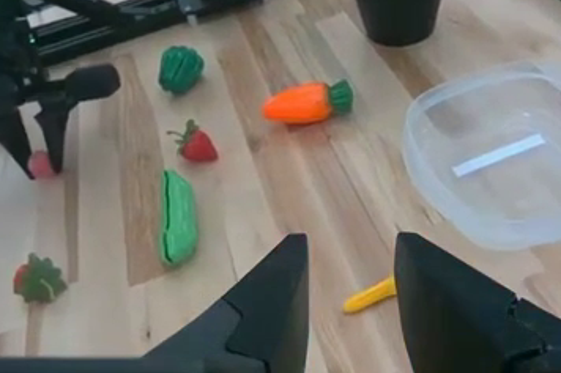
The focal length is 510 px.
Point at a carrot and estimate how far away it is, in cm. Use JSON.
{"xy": [304, 104], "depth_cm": 50.6}
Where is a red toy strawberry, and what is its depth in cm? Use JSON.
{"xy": [199, 151], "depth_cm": 50.6}
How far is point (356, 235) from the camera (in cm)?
42.6
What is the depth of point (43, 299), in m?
0.429
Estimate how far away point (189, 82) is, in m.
0.598
